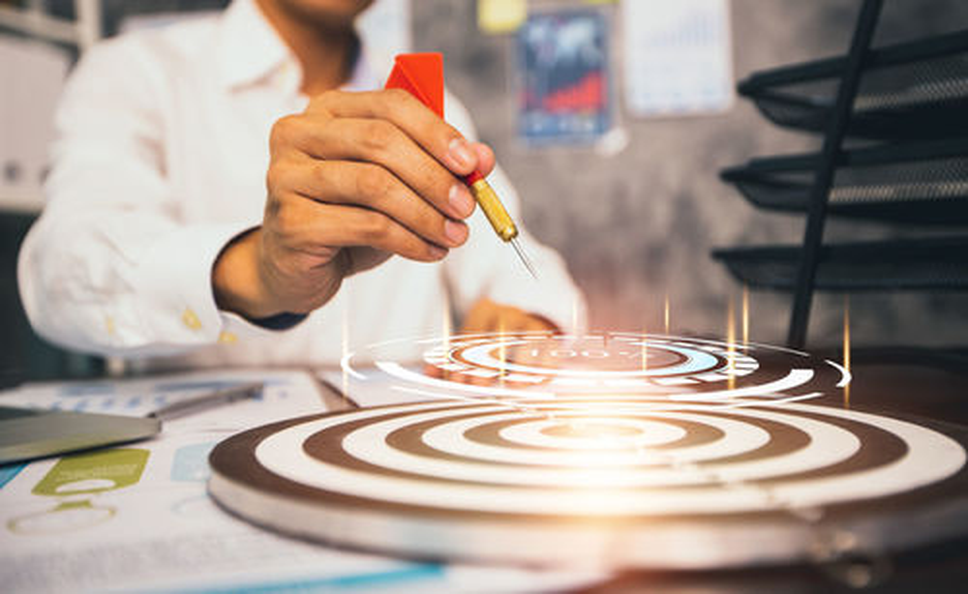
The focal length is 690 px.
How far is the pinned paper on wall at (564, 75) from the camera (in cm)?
165.9
